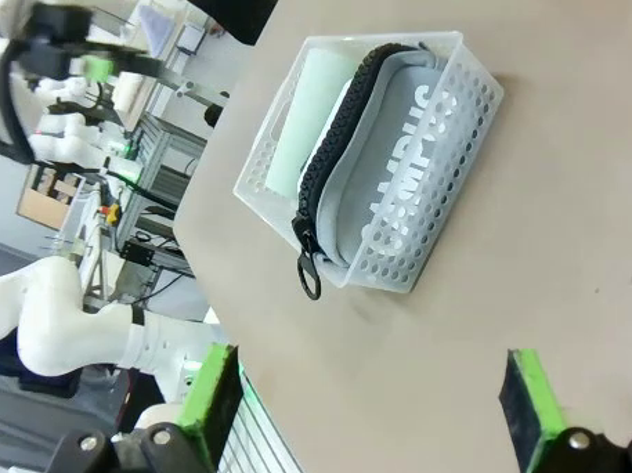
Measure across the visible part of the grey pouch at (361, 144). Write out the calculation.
Actual span ≈ 21.2 cm
Opposite edges: (299, 276), (409, 47)
Span in pixels = √((409 − 299)² + (276 − 47)²) = 254 px
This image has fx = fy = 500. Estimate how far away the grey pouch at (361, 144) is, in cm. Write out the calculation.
Distance = focal length × actual span ÷ span in pixels = 500 × 21.2 ÷ 254 = 41.7 cm
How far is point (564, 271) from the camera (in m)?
0.302
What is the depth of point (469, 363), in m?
0.337
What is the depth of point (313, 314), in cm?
50.9
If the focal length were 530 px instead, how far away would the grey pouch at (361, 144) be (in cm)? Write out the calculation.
Distance = focal length × actual span ÷ span in pixels = 530 × 21.2 ÷ 254 = 44.2 cm
